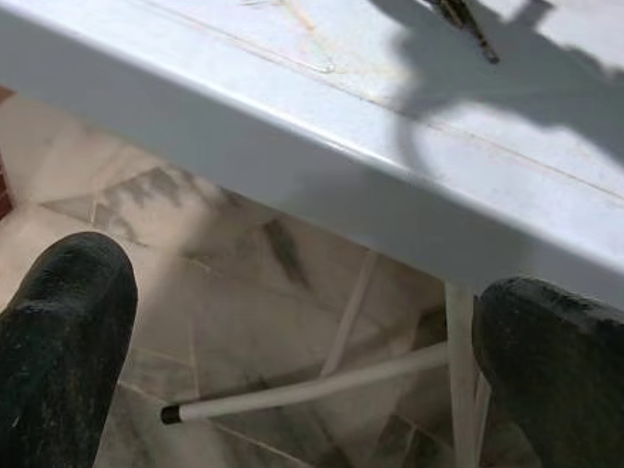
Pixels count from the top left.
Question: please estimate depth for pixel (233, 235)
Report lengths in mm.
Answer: It's about 1024 mm away.

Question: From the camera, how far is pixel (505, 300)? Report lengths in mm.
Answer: 97 mm from the camera.

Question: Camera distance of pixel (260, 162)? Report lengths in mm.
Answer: I'd say 206 mm.

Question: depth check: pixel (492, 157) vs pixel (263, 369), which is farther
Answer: Farther: pixel (263, 369)

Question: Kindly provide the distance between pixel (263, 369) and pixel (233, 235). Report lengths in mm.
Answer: My estimate is 255 mm.

